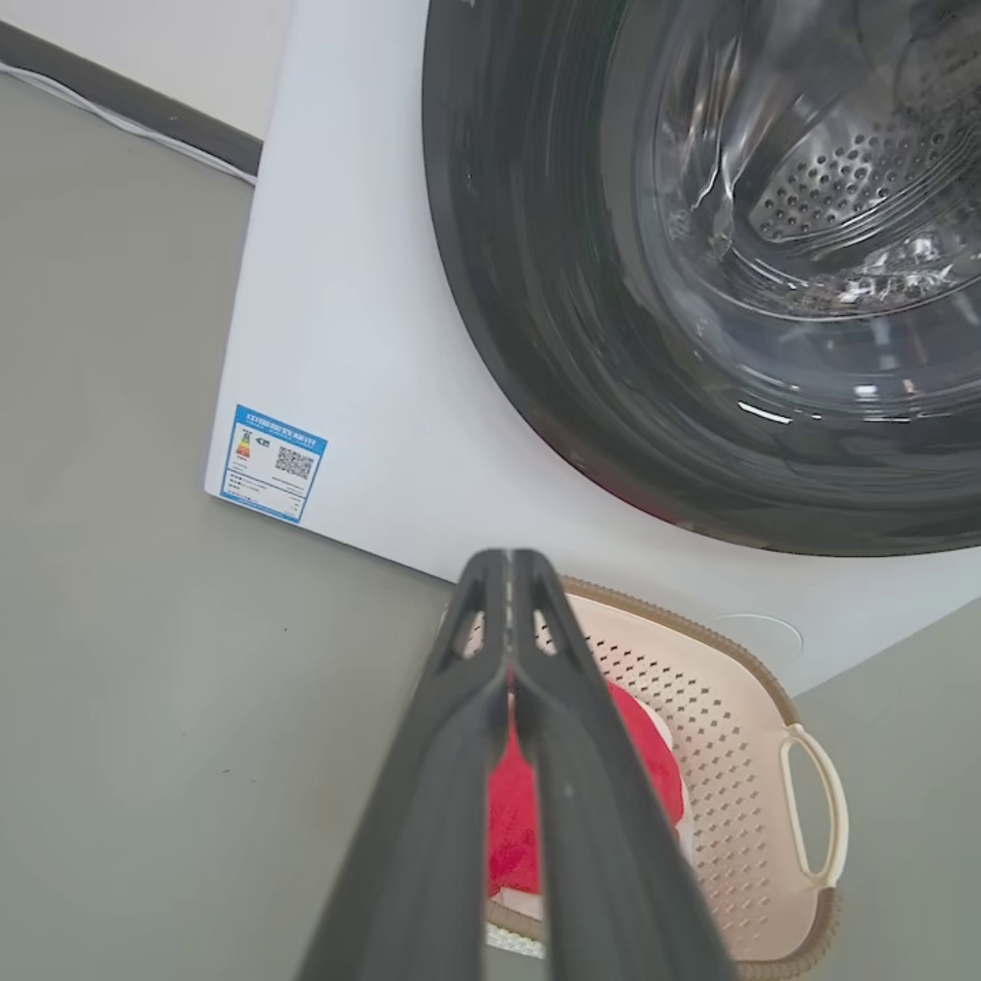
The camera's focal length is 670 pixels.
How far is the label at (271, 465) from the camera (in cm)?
49.5
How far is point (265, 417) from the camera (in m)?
0.47
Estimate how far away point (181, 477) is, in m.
0.57
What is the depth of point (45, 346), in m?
0.60
